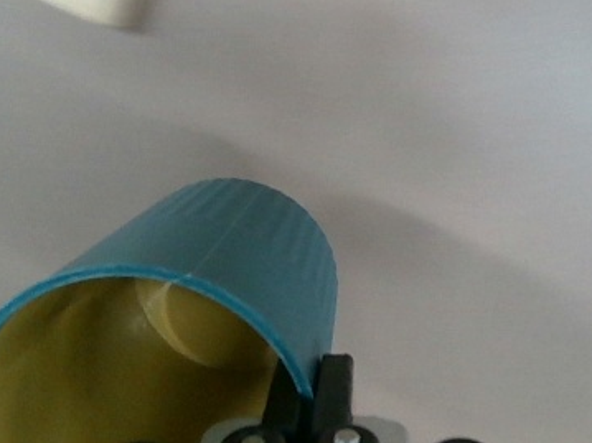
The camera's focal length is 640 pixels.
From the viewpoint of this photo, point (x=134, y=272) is 13.8 cm away.
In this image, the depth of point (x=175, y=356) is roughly 23.1 cm.
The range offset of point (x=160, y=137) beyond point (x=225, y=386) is 5.9 cm.
